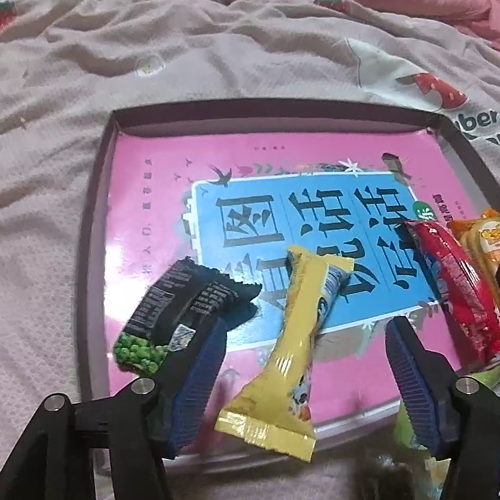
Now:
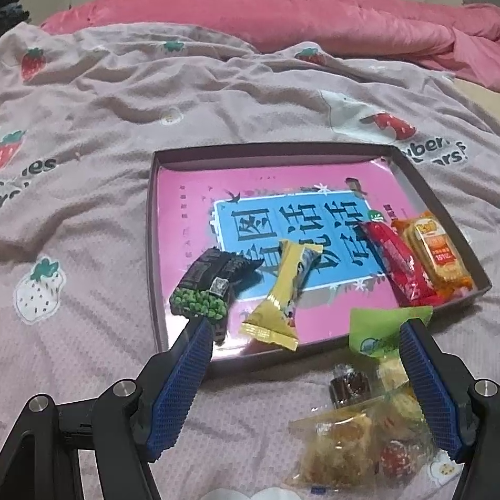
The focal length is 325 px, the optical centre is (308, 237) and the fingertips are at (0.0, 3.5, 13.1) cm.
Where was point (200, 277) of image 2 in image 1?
[156, 321]
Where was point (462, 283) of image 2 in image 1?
out of view
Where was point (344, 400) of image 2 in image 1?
out of view
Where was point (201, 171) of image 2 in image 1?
[177, 138]
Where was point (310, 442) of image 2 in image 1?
out of view
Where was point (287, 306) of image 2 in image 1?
[299, 385]
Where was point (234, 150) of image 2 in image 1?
[226, 108]
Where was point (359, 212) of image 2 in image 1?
[403, 204]
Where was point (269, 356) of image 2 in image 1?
[270, 464]
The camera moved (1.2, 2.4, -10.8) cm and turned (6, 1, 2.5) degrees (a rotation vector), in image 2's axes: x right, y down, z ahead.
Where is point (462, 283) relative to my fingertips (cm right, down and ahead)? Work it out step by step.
Same point in image 1: out of view, so can't triangulate
Depth by eye ≈ 29.0 cm
Right of the camera ≈ 15.0 cm
Down from the camera ≈ 4.4 cm
Offset = (right, down, depth) − fingertips = (15.0, 4.4, 29.0) − (0.0, 3.5, 13.1) = (15.0, 0.9, 15.9) cm
Would the fingertips close on that exact spot? no
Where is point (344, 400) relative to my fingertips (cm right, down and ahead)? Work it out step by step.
Same point in image 1: out of view, so can't triangulate
Depth by eye ≈ 20.8 cm
Right of the camera ≈ 2.5 cm
Down from the camera ≈ 11.5 cm
Offset = (right, down, depth) − fingertips = (2.5, 11.5, 20.8) − (0.0, 3.5, 13.1) = (2.5, 8.0, 7.7) cm
Would the fingertips close on that exact spot? no
